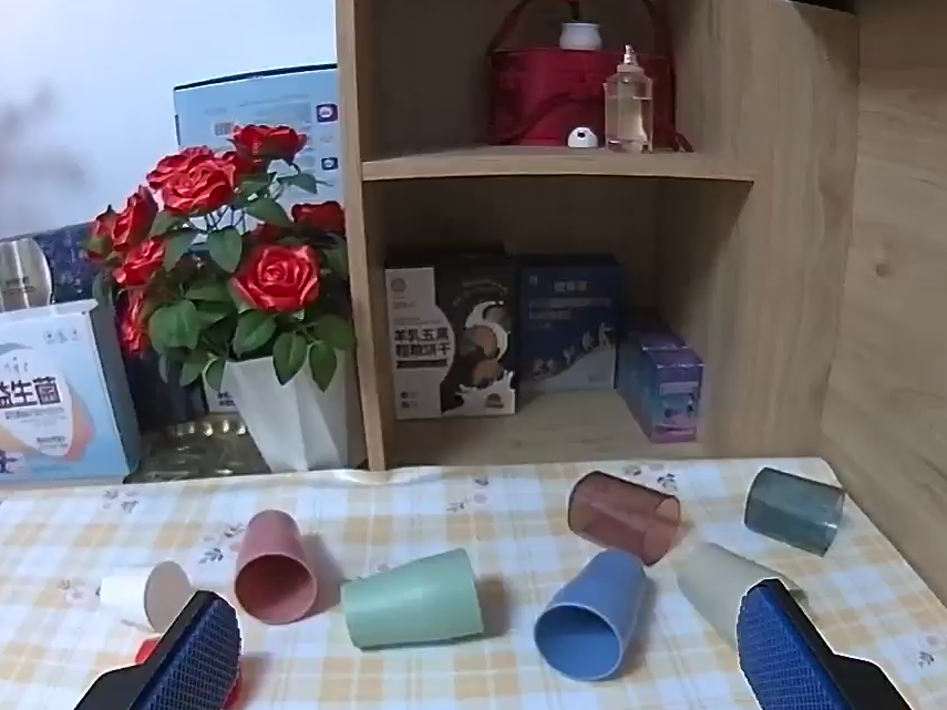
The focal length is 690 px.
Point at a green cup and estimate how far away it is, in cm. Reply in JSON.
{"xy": [428, 602], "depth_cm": 51.4}
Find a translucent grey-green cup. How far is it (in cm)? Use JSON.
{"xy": [798, 512], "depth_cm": 62.3}
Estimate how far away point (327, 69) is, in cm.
82.8
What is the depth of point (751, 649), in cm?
10.6
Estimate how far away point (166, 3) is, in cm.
82.5
